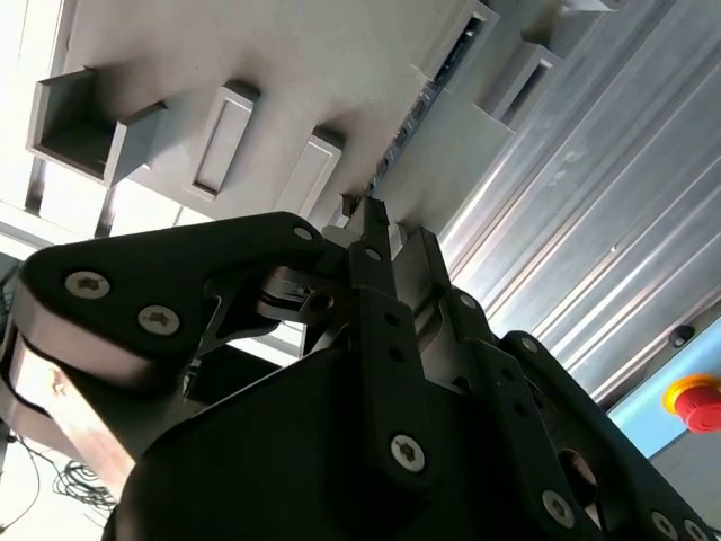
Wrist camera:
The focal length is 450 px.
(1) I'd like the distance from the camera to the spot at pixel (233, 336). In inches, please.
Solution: 4.1 inches.
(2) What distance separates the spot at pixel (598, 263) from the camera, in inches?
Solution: 10.8 inches.
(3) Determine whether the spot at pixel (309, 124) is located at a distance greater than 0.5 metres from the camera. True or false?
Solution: False.
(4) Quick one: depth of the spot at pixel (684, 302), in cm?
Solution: 28.9 centimetres.
